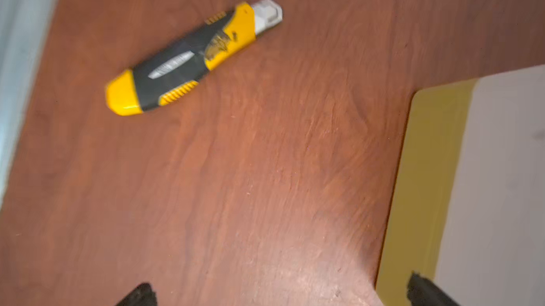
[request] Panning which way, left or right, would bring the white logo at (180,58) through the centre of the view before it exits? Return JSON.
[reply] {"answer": "left"}
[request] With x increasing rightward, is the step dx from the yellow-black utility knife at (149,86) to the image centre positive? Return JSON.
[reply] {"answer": "yes"}
